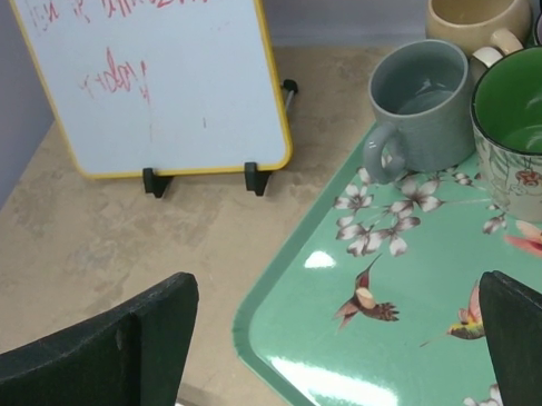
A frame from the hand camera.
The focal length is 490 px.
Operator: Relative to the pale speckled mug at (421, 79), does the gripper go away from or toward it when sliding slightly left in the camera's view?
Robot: away from
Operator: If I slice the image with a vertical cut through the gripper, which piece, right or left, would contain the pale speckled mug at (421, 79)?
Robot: right
